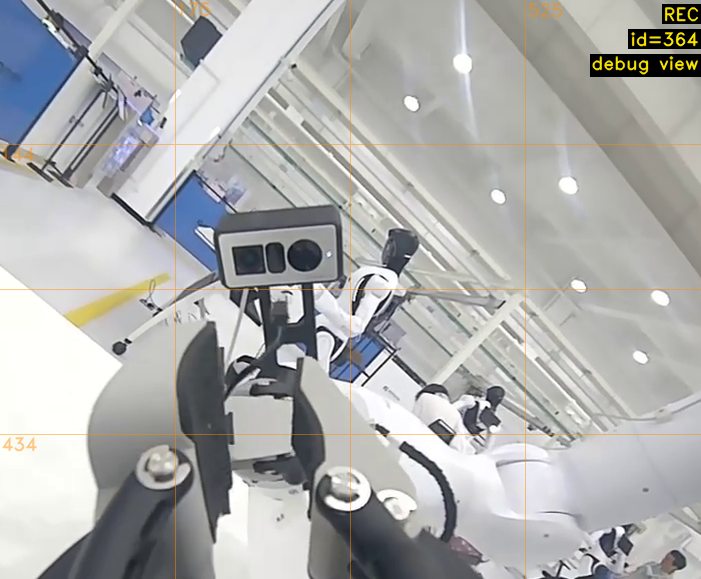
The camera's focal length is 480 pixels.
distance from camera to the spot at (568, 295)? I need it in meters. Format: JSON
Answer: {"value_m": 6.04}
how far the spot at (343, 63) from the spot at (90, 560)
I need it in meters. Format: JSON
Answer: {"value_m": 6.02}
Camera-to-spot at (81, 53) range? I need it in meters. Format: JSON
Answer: {"value_m": 3.52}
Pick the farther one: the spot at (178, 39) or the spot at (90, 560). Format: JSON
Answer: {"value": "spot at (178, 39)"}
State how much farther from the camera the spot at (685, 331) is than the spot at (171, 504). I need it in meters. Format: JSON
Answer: {"value_m": 5.73}
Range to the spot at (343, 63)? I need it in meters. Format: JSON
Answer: {"value_m": 5.57}
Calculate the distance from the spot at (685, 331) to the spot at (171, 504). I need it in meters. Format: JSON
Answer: {"value_m": 6.81}
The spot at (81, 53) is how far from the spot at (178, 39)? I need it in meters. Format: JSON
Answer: {"value_m": 1.75}
